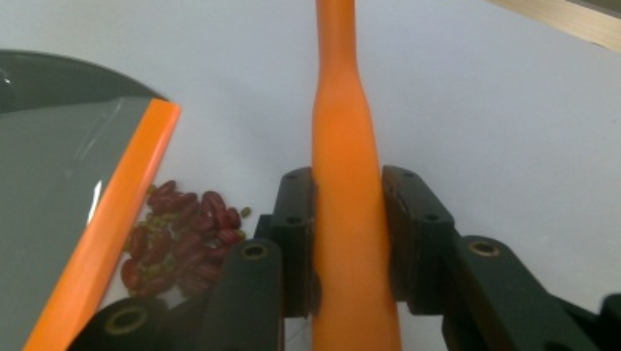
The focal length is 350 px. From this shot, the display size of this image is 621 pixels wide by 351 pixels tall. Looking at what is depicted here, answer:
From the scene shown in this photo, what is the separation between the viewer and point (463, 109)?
0.22 metres

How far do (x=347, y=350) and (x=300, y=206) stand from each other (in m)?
0.03

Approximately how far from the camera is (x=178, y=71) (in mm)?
228

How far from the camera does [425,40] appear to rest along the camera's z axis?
0.26m

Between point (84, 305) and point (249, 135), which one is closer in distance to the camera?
point (84, 305)

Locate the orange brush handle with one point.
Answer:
[344, 182]

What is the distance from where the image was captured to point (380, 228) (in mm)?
90

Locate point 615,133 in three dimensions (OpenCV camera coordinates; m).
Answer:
(0.194, -0.027, 0.214)

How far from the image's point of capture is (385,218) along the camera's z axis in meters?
0.09

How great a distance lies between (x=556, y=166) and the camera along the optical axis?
19.8 centimetres

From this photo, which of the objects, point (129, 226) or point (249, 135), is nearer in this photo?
point (129, 226)

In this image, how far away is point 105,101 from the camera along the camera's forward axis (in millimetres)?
210

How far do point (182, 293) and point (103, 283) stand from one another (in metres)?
0.04

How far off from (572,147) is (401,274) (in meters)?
0.19

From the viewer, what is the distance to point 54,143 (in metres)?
0.19

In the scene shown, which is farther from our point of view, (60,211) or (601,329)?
(60,211)

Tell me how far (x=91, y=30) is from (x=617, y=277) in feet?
1.15

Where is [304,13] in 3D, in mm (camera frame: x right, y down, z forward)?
(-4, -128, 271)
